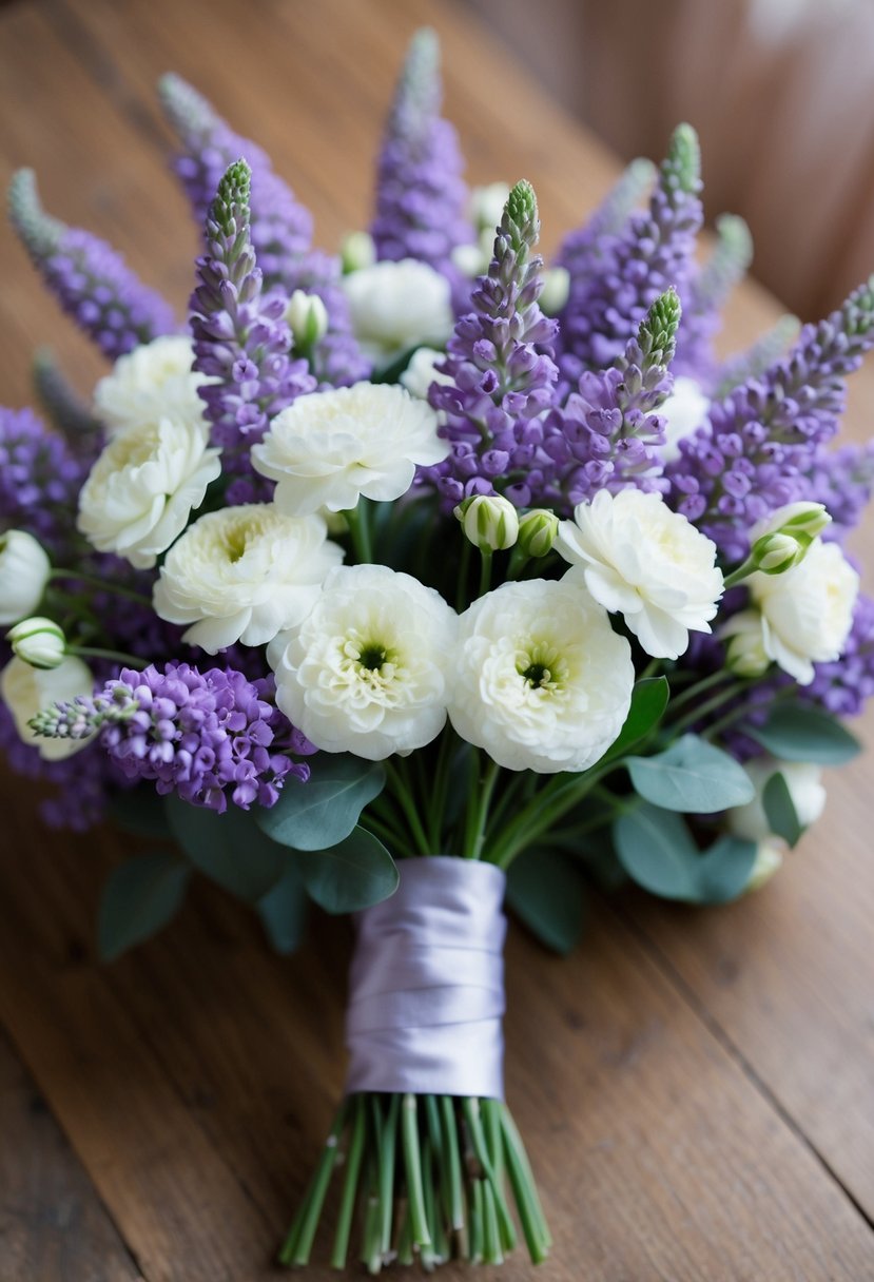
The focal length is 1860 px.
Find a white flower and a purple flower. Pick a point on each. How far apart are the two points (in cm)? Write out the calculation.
White flower: pixel (368, 663), depth ≈ 68.2 cm
Purple flower: pixel (88, 276), depth ≈ 81.2 cm
Gap in the image plane ≈ 21.1 cm
Depth gap = 81.2 - 68.2 = 13.0 cm
Straight-line distance = sqrt(gap in the image plane^2 + depth gap^2) = sqrt(21.1^2 + 13.0^2) = 24.8 cm
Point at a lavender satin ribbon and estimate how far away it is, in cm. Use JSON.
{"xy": [431, 984], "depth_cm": 76.2}
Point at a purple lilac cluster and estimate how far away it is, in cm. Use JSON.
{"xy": [239, 334], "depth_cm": 70.2}
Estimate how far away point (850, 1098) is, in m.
0.812
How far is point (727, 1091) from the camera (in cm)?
81.7
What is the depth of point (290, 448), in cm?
68.4
